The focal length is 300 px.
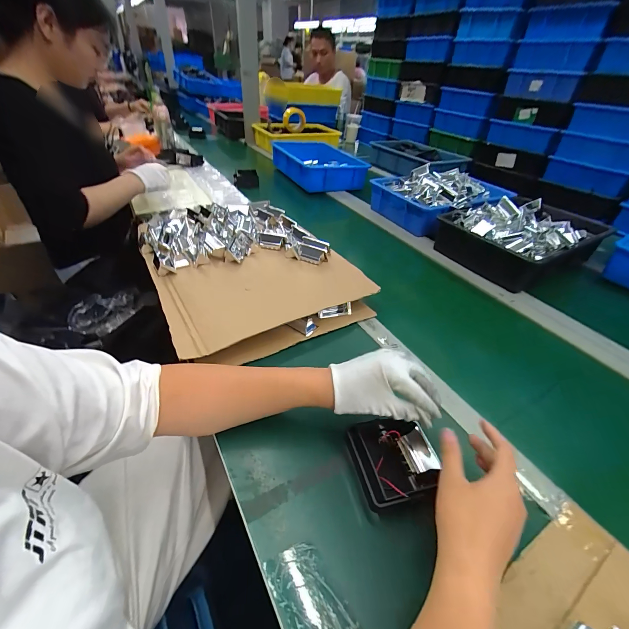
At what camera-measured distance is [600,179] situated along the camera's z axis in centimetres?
107.9

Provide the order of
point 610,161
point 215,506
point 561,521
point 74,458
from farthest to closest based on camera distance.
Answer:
point 610,161, point 215,506, point 561,521, point 74,458

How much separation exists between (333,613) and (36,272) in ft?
4.297

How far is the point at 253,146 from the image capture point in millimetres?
1673

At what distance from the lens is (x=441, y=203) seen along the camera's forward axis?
0.909 meters

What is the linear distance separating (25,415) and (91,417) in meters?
0.057

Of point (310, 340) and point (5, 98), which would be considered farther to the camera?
point (5, 98)

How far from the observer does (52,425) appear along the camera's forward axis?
25.7cm

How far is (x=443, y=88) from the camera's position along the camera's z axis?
55.57 inches

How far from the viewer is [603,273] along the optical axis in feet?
2.629

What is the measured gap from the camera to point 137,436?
1.130 feet

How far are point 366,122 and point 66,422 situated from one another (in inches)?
81.18

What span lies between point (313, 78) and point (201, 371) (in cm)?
275.5

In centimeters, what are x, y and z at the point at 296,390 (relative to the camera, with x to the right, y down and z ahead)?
(-2.2, 9.1, 36.7)

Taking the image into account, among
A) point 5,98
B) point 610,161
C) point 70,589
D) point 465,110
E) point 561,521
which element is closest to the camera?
point 70,589

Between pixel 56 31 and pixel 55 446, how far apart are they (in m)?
0.923

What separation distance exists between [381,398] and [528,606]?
220mm

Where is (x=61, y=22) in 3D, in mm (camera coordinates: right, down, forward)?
(-557, -645, 672)

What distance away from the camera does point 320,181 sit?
3.911 ft

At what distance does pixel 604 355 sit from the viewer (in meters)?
0.588

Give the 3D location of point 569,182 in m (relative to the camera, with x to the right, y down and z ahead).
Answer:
(0.963, -0.498, 1.151)

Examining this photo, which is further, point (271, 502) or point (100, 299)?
point (100, 299)

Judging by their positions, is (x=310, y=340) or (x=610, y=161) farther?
(x=610, y=161)
